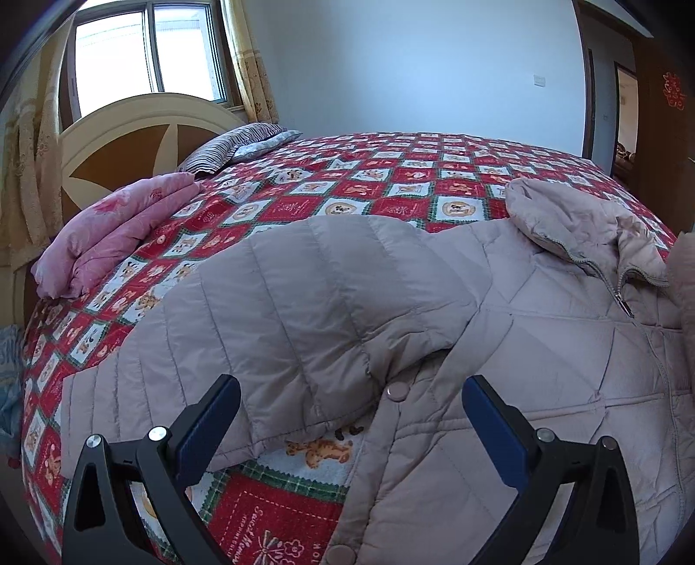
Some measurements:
the surface at (x=382, y=137) camera depth: 96.7 cm
the surface at (x=290, y=331) z distance from camera: 17.6 cm
closer: the surface at (x=435, y=202) or the surface at (x=197, y=187): the surface at (x=435, y=202)
line length the surface at (x=197, y=187) to the surface at (x=290, y=331): 76.7 cm
the surface at (x=149, y=321)-the surface at (x=163, y=233) closer to camera: the surface at (x=149, y=321)
